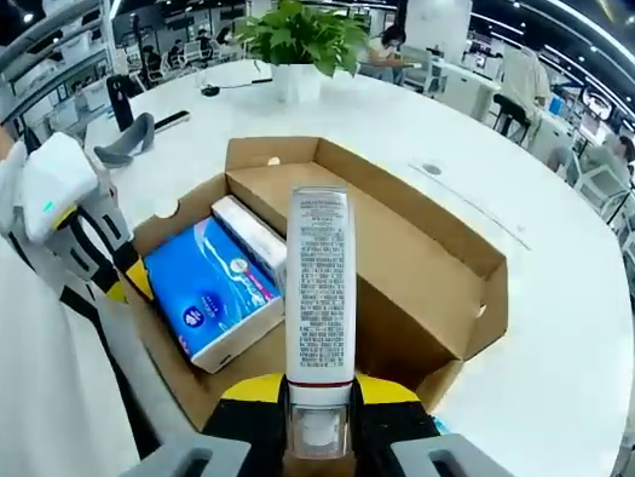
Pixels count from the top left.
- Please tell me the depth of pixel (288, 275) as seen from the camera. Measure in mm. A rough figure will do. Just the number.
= 93
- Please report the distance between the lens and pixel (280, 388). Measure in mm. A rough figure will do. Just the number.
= 81
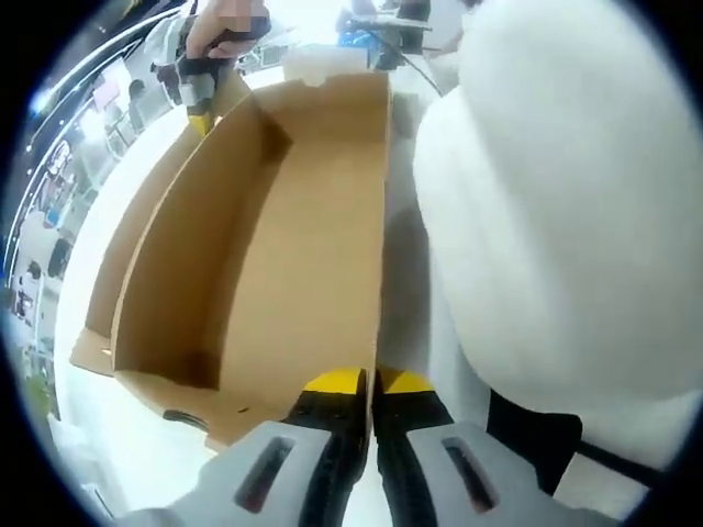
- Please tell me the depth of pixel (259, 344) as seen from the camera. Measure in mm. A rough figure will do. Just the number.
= 156
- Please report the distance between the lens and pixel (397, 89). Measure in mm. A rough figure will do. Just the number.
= 324
